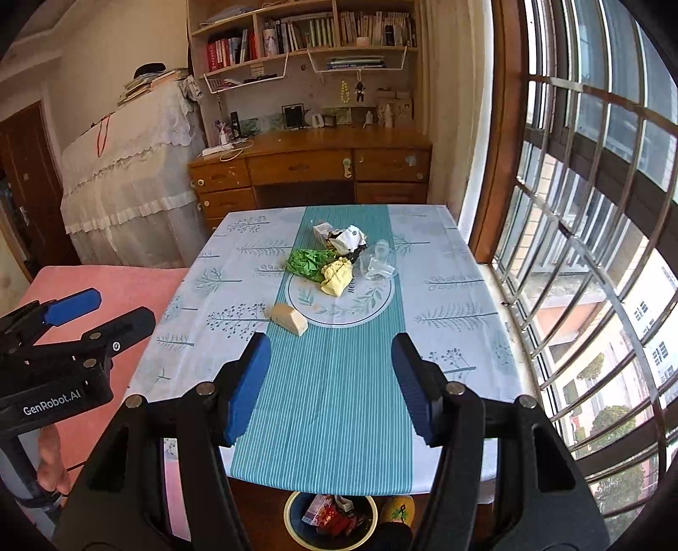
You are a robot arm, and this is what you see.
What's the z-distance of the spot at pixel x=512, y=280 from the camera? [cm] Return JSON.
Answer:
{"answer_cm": 84.1}
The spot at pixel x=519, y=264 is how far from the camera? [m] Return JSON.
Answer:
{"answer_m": 0.795}
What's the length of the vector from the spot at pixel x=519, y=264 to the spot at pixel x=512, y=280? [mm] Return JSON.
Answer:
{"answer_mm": 79}
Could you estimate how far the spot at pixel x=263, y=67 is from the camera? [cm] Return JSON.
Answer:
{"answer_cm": 106.7}
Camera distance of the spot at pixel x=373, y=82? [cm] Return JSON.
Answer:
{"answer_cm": 116.3}
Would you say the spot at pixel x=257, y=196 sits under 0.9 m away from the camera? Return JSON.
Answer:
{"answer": false}
